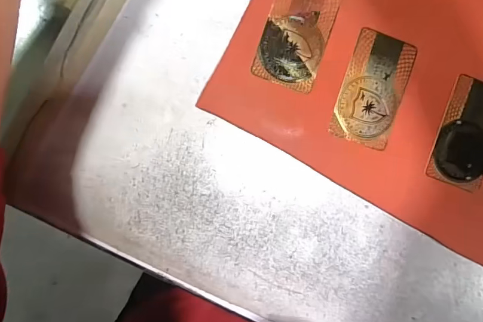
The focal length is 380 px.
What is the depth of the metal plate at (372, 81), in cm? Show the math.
Edge pixels: (390, 36), (354, 141)
Real span ≈ 8.5 cm
Span in the image = √((390 − 354)² + (141 − 36)²) = 111 px
Depth = focal length × real span ÷ span in the image = 380 × 8.5 ÷ 111 = 29.1 cm
